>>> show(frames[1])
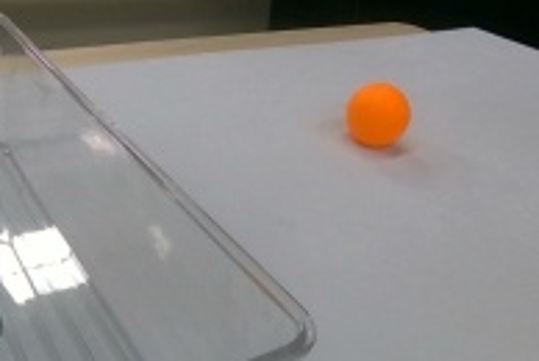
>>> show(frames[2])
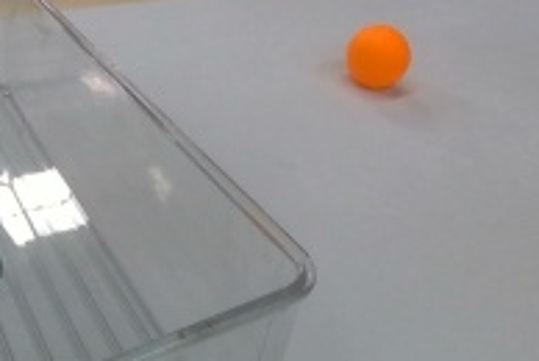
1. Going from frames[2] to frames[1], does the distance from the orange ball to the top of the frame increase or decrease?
Increase.
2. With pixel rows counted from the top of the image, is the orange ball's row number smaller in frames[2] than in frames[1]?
Yes.
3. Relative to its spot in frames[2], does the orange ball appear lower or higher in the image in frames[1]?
Lower.
